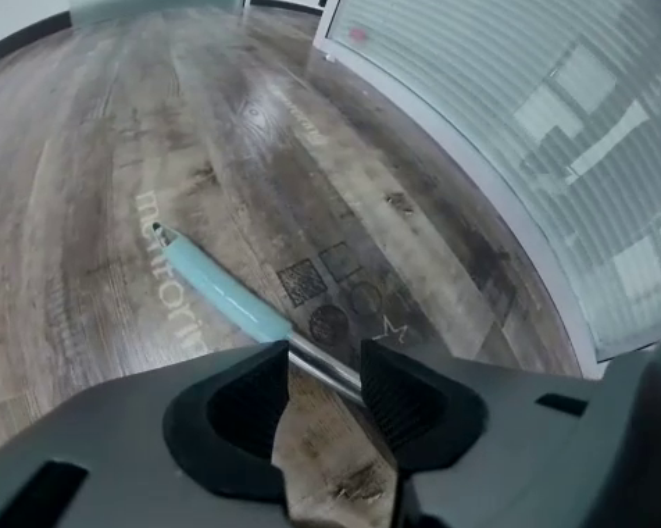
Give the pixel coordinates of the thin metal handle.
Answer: column 331, row 366
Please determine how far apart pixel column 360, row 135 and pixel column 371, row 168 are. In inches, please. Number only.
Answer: 2.9
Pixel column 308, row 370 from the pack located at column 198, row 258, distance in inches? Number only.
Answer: not in frame
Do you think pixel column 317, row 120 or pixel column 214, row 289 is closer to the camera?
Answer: pixel column 214, row 289
